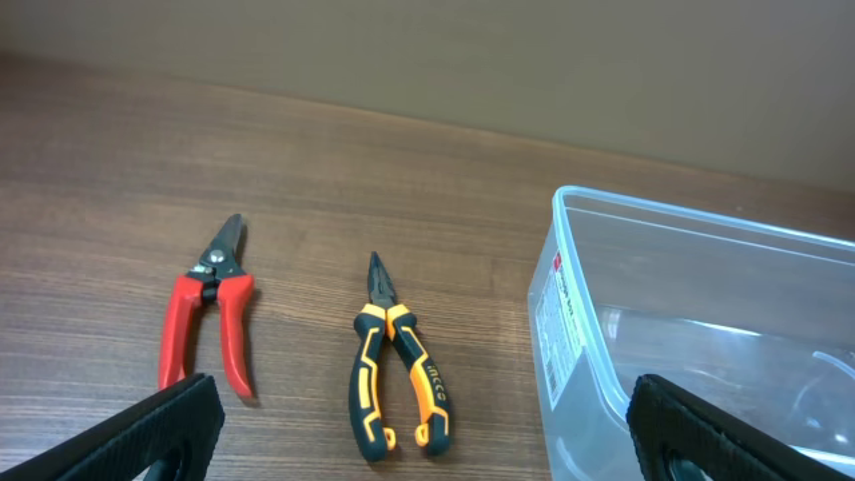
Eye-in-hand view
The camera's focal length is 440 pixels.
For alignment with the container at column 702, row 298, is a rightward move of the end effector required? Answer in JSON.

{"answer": true}

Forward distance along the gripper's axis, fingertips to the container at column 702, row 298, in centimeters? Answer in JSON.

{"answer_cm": 22.3}

